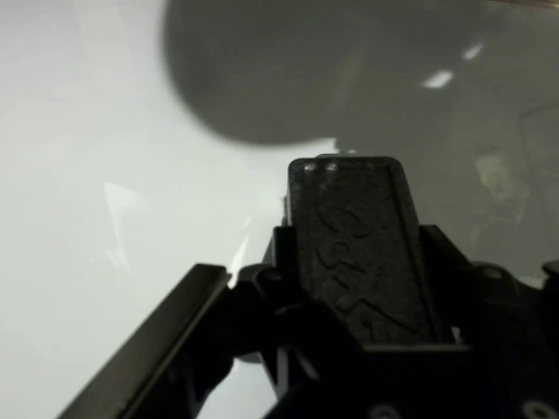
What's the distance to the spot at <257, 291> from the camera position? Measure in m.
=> 0.121
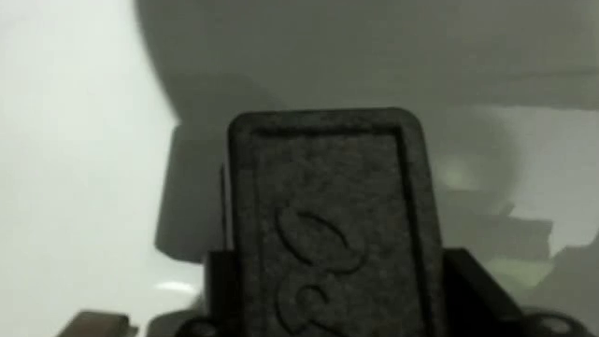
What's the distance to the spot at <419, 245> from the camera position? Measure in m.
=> 0.153
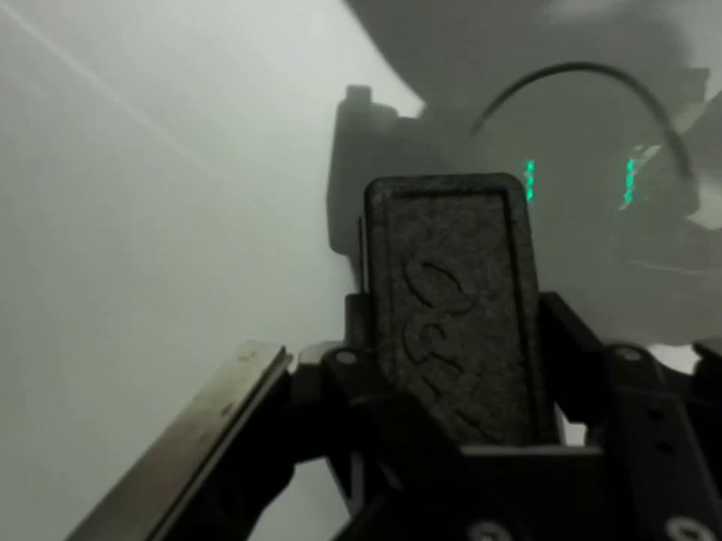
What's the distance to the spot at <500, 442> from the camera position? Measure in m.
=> 0.142
